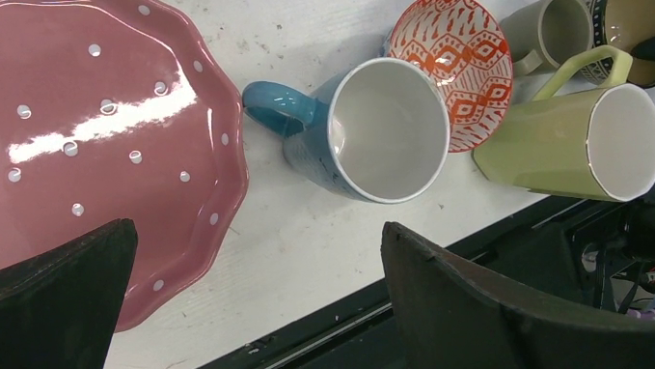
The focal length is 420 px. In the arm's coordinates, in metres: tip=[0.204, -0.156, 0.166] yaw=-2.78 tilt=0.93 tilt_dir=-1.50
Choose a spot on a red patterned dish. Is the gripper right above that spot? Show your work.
Red patterned dish: at (56, 110)
Where the gripper would land: (200, 207)
Gap right in the picture ≈ -0.078 m
Gap up in the picture ≈ 0.053 m
Picture right, in the arm's axes = (cos(yaw), sin(yaw)) = (cos(-2.78), sin(-2.78)) = (-0.935, -0.354)
Picture up, in the arm's axes = (-sin(yaw), cos(yaw)) = (0.354, -0.935)
Move = gap right × picture right + gap up × picture up = -0.078 × (-0.935, -0.354) + 0.053 × (0.354, -0.935) = (0.092, -0.022) m
Target = tip + move = (0.204, -0.156) + (0.092, -0.022) = (0.296, -0.178) m
Length of the move = √(0.092² + (-0.022)²) = 0.095 m
Lined up (within 0.02 m)? 0.095 ≥ 0.02, so no
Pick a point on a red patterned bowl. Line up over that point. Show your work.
Red patterned bowl: at (446, 38)
Where the gripper would land: (200, 207)
Gap right in the picture ≈ 0.208 m
Gap up in the picture ≈ 0.135 m
Picture right, in the arm's axes = (cos(yaw), sin(yaw)) = (cos(-2.78), sin(-2.78)) = (-0.935, -0.354)
Picture up, in the arm's axes = (-sin(yaw), cos(yaw)) = (0.354, -0.935)
Move = gap right × picture right + gap up × picture up = 0.208 × (-0.935, -0.354) + 0.135 × (0.354, -0.935) = (-0.147, -0.200) m
Target = tip + move = (0.204, -0.156) + (-0.147, -0.200) = (0.057, -0.356) m
Length of the move = √((-0.147)² + (-0.200)²) = 0.248 m
Lined up already (within 0.02 m)? 0.248 ≥ 0.02, so no
